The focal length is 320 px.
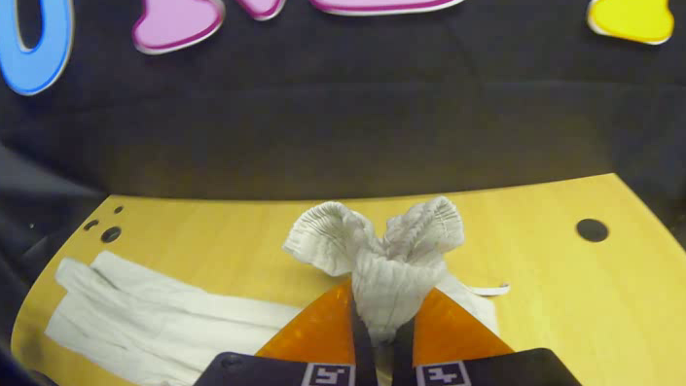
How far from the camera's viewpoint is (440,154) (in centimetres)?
52.6

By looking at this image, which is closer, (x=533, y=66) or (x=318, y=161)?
(x=533, y=66)

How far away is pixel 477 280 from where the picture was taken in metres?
0.401

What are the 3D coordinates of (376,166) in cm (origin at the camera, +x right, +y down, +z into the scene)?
(5.9, -5.3, 55.3)

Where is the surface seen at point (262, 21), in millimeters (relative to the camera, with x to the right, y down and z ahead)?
(-121, -262, 362)

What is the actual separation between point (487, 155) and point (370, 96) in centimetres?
25.4

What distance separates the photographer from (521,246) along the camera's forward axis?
0.437 m

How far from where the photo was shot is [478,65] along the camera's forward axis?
0.391 meters

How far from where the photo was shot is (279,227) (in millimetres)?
564

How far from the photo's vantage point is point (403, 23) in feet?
1.157

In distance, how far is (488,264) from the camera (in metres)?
0.420

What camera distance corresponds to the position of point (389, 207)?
58.4 cm

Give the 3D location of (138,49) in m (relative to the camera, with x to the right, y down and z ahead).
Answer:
(-0.353, -0.246, 0.384)

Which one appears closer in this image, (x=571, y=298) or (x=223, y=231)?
(x=571, y=298)

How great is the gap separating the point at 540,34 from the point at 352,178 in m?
0.430

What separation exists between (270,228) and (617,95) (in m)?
0.723

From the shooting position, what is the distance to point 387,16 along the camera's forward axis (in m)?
0.345

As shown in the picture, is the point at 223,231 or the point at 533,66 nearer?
the point at 533,66

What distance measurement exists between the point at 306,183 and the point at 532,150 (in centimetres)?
44.0

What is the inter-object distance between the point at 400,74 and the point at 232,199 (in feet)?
1.463

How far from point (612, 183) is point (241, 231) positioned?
2.602ft
